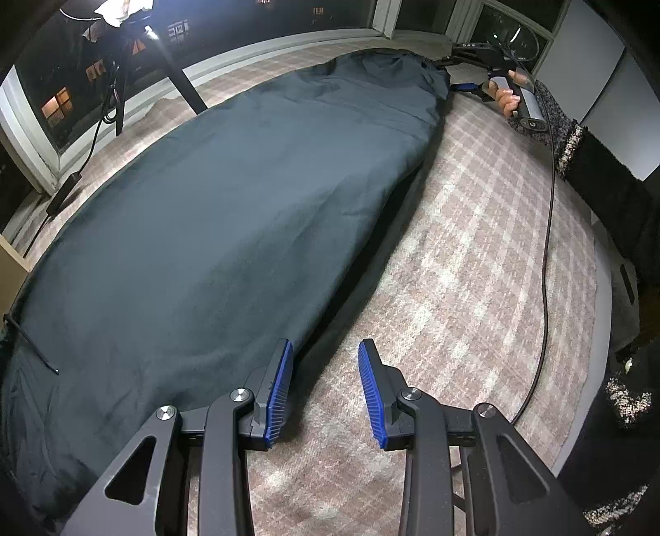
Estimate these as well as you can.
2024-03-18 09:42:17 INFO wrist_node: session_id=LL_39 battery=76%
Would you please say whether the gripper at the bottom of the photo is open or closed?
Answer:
It is open.
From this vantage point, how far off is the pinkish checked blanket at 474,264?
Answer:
19.2 centimeters
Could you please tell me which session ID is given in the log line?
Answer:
The session ID in the log line is LL_39.
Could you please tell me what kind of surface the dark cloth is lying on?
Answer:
A checked, pinkish-beige fabric surface
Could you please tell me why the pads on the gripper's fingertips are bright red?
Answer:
They are actually blue, not red.
